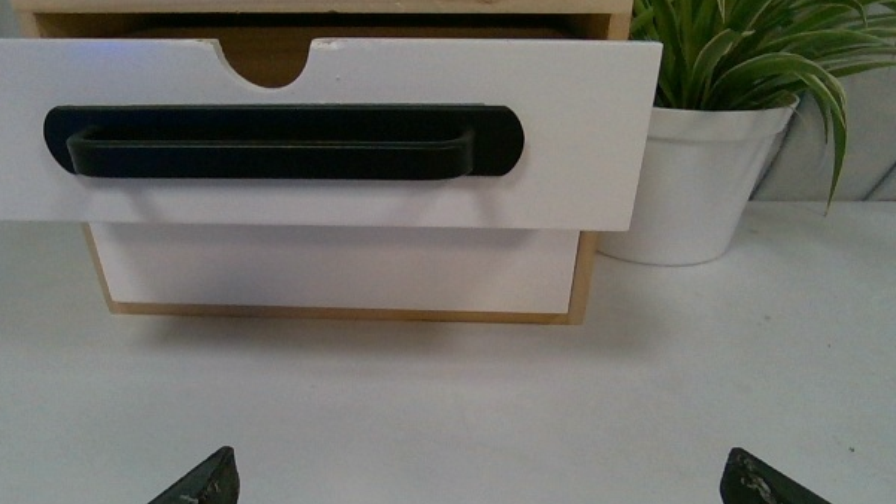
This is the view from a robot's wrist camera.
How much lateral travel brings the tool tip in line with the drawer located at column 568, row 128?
5.4 centimetres to the right, roughly.
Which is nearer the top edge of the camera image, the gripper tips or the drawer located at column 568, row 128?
The drawer located at column 568, row 128 is nearer the top of the camera image than the gripper tips.
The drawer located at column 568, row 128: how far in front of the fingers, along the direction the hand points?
It's 18.2 centimetres.
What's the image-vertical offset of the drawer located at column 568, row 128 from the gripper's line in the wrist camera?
Roughly 1.8 centimetres up.
